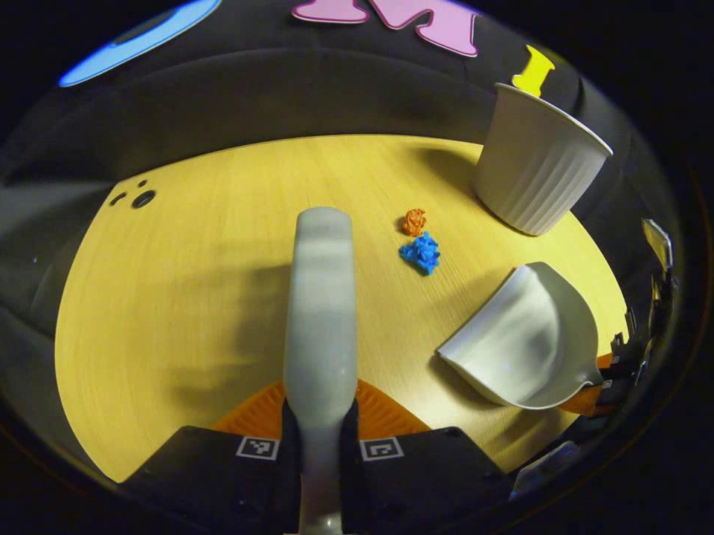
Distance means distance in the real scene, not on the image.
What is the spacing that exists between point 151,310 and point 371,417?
0.808ft

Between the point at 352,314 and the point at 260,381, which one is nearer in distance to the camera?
the point at 352,314

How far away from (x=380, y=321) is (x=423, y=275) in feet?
0.27

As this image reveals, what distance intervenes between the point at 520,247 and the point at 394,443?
37.8cm

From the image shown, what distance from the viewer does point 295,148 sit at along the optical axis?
0.39 m

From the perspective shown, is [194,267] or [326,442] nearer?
[326,442]

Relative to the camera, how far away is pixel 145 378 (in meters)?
0.14

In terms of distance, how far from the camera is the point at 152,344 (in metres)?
0.16

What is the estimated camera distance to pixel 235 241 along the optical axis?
0.820 feet

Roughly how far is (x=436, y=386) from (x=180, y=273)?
0.30 metres

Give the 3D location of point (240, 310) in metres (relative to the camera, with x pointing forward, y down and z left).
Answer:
(0.205, 0.048, 0.110)

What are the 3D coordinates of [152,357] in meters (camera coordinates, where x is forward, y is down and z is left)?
(0.154, 0.104, 0.197)

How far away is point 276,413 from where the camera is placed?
85 millimetres

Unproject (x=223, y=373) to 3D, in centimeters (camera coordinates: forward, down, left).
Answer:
(16.7, 10.8, 11.4)

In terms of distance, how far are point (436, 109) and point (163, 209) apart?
0.59 metres

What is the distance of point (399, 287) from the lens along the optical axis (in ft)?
0.81

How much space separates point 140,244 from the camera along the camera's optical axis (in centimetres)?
22.5

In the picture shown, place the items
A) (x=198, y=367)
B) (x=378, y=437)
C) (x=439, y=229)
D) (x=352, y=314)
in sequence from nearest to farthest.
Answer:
(x=378, y=437) < (x=352, y=314) < (x=198, y=367) < (x=439, y=229)

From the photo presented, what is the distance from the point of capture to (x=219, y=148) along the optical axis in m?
0.37

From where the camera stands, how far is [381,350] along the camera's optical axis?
0.21 meters

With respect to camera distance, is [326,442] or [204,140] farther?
[204,140]

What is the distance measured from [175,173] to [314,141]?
288mm

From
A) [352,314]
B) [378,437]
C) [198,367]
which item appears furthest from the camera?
[198,367]
